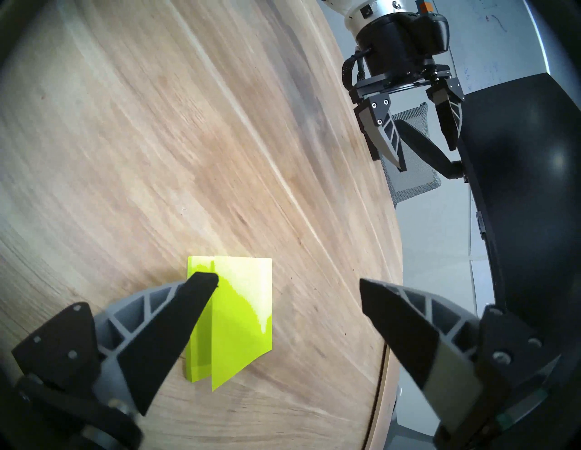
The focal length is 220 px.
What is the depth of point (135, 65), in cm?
11.5
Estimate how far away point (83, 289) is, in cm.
8.6
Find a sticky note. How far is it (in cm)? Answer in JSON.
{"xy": [232, 331], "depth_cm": 13.7}
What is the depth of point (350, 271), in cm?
34.9
